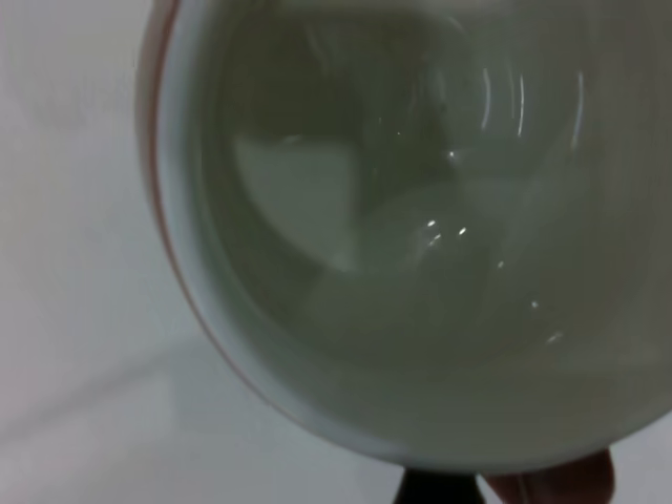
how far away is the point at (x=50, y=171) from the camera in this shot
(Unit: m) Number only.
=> 0.144
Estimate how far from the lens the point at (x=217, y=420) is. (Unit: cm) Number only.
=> 17.0
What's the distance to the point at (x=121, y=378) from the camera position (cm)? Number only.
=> 16.2
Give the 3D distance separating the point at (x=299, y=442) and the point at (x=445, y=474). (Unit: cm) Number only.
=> 8.8
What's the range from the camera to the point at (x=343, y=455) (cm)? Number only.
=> 18.0
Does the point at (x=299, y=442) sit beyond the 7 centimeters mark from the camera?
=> yes
